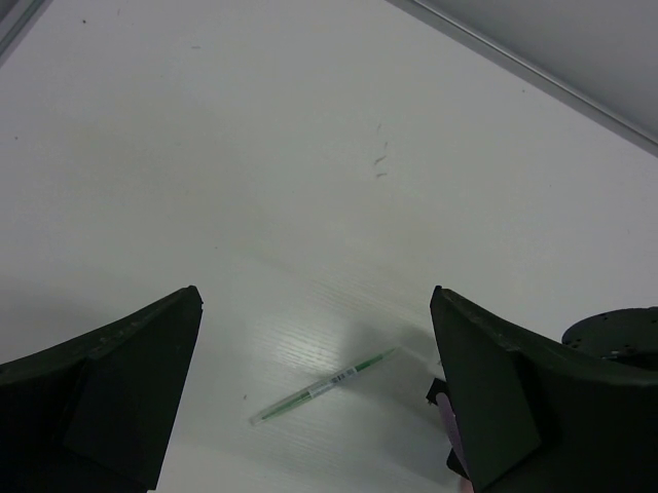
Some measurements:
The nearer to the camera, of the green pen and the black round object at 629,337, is the black round object.
